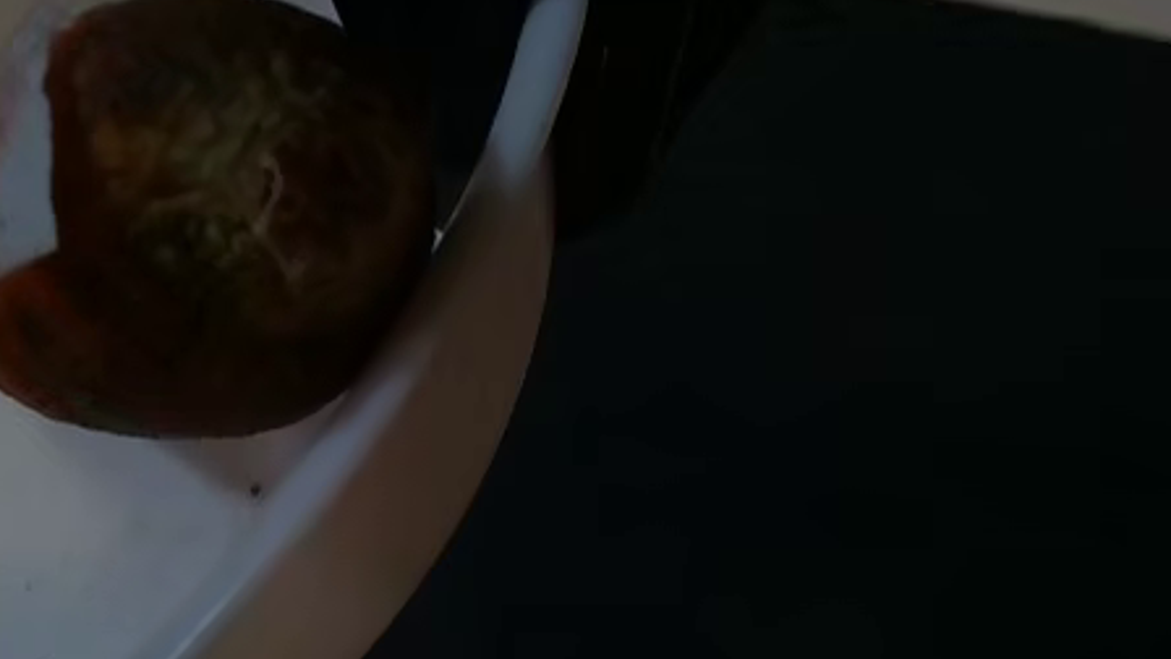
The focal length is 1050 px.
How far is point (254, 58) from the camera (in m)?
0.074
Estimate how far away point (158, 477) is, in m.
0.130
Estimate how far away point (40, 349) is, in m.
0.076
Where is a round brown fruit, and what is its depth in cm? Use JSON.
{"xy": [241, 168], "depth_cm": 7.1}
